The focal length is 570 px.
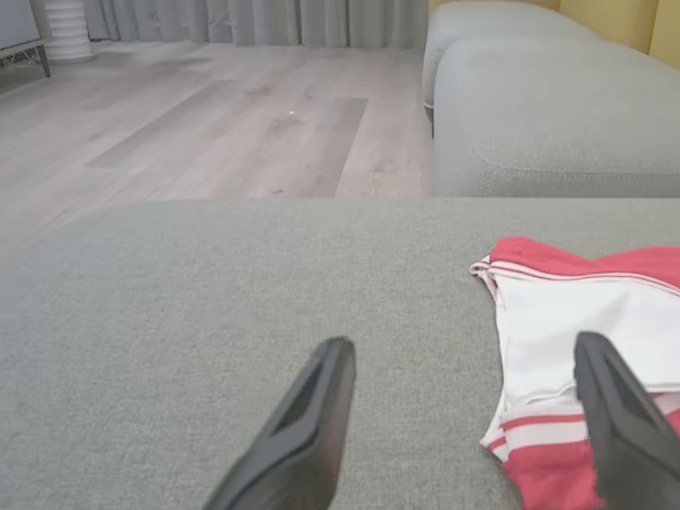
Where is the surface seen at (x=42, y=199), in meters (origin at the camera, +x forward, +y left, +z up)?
(1.591, 0.729, 0.132)

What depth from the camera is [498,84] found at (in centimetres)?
102.0

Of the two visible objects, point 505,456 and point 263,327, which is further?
point 263,327

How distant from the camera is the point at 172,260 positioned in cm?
42.3

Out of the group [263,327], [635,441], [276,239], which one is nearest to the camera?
[635,441]

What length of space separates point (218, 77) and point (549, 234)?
276.1cm

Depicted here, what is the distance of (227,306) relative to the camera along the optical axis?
1.170ft

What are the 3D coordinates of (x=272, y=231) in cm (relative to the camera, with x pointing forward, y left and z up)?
(45.5, 4.9, 1.7)

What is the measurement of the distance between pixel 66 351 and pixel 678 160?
0.687 m

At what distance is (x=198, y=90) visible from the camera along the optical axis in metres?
2.665

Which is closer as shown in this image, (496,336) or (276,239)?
(496,336)

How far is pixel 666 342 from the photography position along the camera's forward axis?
24.7cm

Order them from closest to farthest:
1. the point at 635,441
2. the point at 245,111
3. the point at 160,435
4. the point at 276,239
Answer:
1. the point at 635,441
2. the point at 160,435
3. the point at 276,239
4. the point at 245,111

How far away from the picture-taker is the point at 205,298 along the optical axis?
1.206 feet

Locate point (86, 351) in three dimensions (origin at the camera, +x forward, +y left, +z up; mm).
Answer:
(335, 135, -53)

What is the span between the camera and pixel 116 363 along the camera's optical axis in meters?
0.321

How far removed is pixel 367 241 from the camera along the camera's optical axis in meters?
0.422

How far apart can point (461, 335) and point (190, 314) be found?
0.522ft

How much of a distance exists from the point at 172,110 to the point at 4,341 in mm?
2141

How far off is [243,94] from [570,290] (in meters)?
2.483

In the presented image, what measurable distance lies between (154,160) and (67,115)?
2.332 ft

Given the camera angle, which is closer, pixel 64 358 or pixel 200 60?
pixel 64 358

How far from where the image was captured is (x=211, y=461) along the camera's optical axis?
25.2 centimetres
